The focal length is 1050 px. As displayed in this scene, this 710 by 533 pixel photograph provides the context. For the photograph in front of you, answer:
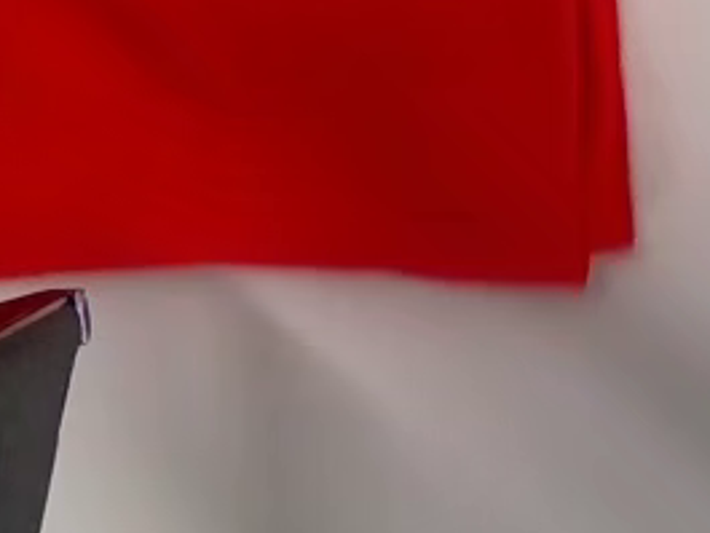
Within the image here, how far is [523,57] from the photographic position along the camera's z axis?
108 mm

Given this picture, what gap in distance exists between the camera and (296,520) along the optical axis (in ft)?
0.442

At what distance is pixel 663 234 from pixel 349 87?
0.037m

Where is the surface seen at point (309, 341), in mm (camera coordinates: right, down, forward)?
(-5, 9, 127)

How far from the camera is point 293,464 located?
0.437ft

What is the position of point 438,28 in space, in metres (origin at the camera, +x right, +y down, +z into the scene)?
(0.009, -0.025, 0.110)

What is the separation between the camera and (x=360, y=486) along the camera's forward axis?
0.129 meters

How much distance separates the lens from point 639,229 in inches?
4.22

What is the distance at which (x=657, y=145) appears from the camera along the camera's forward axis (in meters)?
0.104

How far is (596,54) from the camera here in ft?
0.346

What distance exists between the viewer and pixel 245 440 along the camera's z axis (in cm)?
13.5

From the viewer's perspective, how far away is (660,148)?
0.104m

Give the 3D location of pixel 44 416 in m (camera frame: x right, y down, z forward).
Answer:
(-0.027, 0.013, 0.094)
